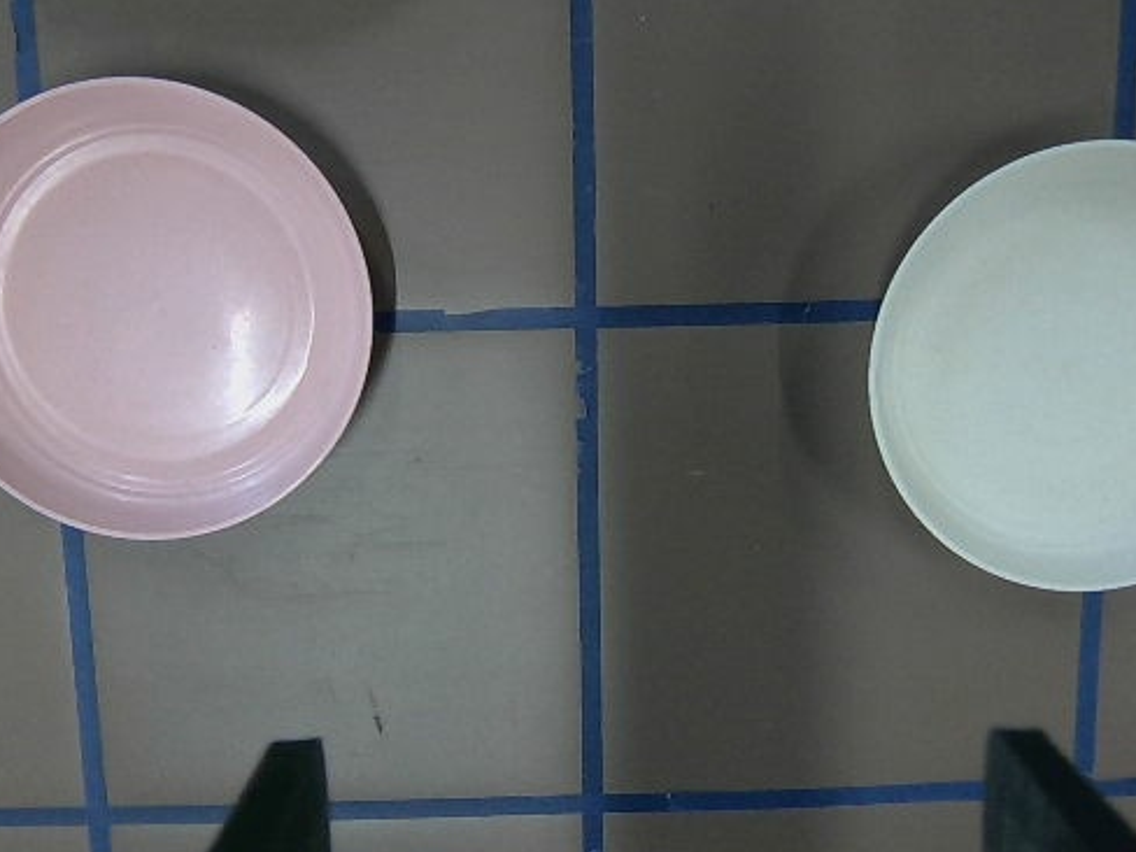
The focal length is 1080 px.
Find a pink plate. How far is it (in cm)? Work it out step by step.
Location: (143, 303)
Opposite edges: (139, 80), (139, 536)
Size in pixels = 536 - 80 = 456 px
Real size: about 20.1 cm
Distance from the camera = focal length * real size / size in pixels = 1080 * 20.1 / 456 = 47.6 cm
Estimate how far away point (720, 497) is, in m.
0.505
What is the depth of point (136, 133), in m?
0.468
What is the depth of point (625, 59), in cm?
47.4
